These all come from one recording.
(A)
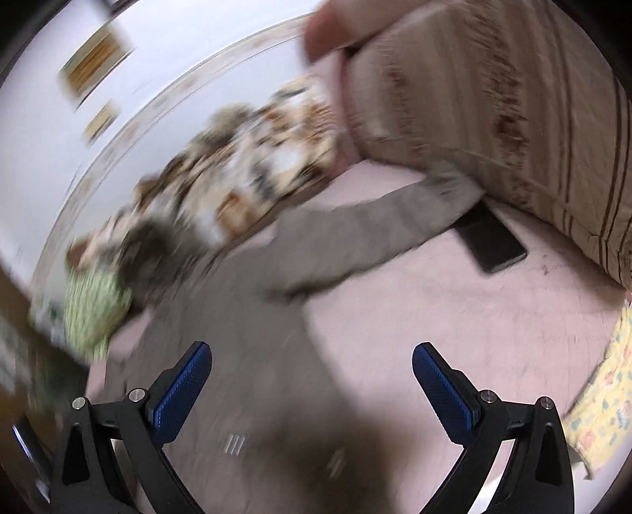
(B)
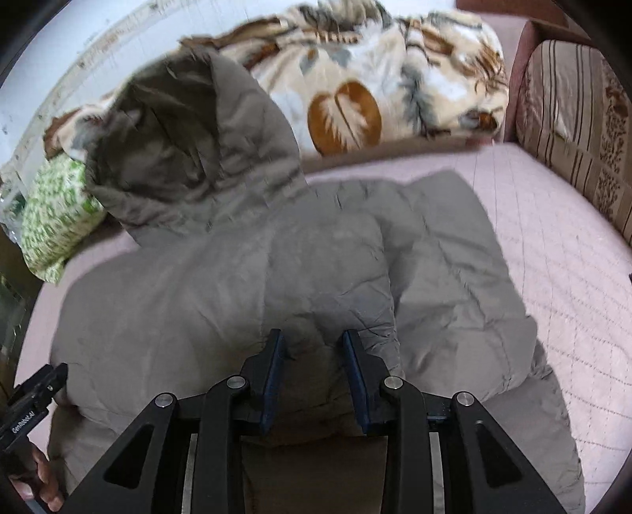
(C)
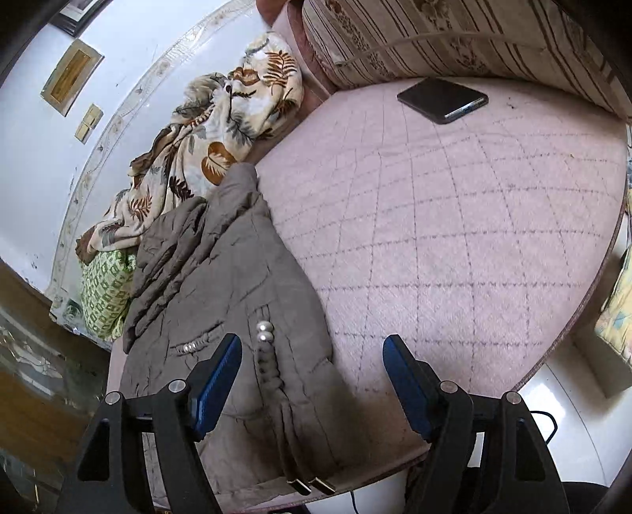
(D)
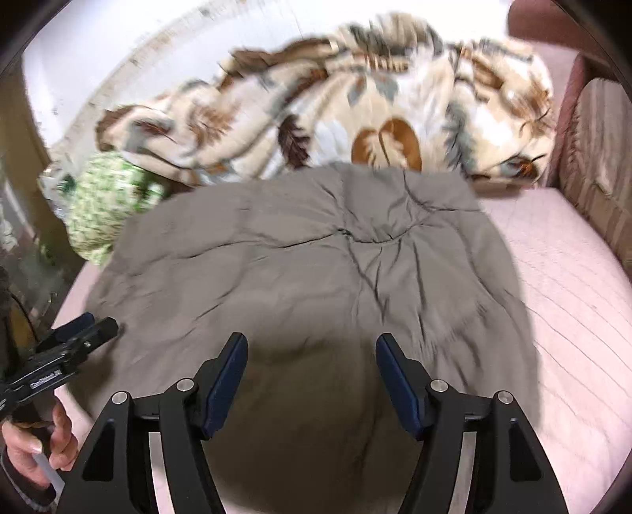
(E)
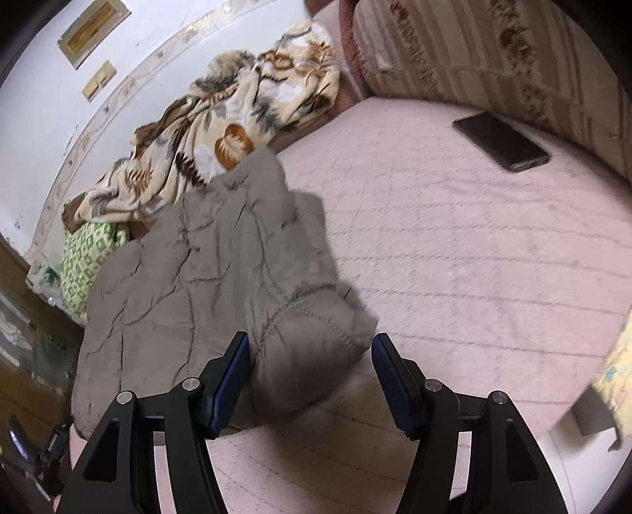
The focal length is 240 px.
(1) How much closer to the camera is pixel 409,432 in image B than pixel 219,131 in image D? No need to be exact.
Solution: 32 cm
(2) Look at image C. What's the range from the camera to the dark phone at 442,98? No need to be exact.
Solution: 21 cm
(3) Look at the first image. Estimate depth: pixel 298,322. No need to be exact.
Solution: 31 cm
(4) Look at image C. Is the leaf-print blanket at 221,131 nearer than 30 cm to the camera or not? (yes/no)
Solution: no
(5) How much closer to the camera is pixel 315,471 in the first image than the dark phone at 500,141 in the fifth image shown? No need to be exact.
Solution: 3 cm
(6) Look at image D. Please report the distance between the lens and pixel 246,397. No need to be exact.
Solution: 11 cm
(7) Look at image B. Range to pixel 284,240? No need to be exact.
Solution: 16 cm
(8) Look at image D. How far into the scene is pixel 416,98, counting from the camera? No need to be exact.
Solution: 27 cm
